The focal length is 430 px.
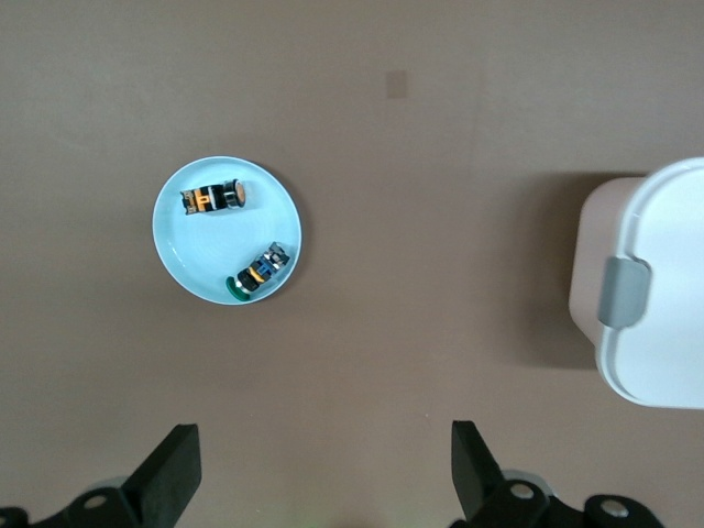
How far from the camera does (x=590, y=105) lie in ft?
1.595

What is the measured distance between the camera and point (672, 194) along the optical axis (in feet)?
1.174

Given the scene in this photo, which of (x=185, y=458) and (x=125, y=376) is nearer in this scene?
(x=185, y=458)

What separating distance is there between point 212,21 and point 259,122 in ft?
0.393

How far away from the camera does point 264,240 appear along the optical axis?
53.9cm

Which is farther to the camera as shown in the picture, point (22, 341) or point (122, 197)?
point (22, 341)

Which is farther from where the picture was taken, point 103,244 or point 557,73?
point 103,244

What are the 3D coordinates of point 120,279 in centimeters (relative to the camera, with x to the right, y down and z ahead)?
(-31.3, 1.5, 56.4)

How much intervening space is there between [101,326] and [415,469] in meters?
0.488

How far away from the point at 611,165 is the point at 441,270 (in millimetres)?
234

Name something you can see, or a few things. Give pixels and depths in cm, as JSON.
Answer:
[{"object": "blue plate", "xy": [255, 275], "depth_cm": 51.6}]

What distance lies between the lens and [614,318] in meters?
0.387

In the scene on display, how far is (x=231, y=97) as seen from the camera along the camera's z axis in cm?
50.1

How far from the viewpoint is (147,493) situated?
4.51 inches

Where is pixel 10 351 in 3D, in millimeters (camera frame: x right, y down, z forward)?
(-489, 117, 598)

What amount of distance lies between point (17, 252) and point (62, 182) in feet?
0.396

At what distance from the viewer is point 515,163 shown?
1.661ft

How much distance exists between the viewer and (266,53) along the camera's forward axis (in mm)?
487
